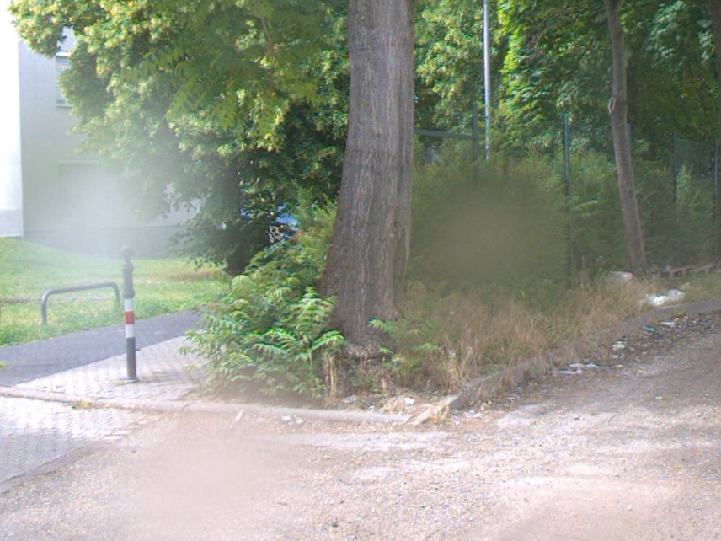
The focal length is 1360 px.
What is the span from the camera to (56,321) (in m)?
15.8

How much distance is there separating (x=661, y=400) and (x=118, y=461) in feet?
12.5

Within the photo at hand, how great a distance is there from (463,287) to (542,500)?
5.35 meters

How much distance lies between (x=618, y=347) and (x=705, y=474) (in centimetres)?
510

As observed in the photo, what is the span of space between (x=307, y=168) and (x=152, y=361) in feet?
42.5

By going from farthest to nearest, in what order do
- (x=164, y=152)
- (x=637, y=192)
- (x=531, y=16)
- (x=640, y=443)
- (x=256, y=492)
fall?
(x=164, y=152), (x=531, y=16), (x=637, y=192), (x=640, y=443), (x=256, y=492)

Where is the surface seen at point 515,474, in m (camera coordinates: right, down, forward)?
(0.85, 1.05, 7.42)

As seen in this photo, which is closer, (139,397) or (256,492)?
(256,492)

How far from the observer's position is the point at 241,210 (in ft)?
89.9

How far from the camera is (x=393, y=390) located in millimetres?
9289

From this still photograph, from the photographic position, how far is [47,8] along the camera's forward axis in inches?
1029

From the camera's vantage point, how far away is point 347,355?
9.55m

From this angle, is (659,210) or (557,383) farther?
(659,210)

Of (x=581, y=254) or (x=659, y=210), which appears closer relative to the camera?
(x=581, y=254)

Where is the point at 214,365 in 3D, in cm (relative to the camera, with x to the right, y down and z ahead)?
(-105, 65, 996)

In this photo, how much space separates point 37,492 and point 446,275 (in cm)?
542

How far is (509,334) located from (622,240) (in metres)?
6.83

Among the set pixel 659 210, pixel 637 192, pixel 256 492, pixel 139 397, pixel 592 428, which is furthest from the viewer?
pixel 659 210

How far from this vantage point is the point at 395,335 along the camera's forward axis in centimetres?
954

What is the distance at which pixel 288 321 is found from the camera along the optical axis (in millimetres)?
9676

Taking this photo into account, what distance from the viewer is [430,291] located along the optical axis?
10012 mm

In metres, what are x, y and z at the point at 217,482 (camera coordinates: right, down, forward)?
(-0.75, 1.07, 7.38)

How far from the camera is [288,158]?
25010 mm
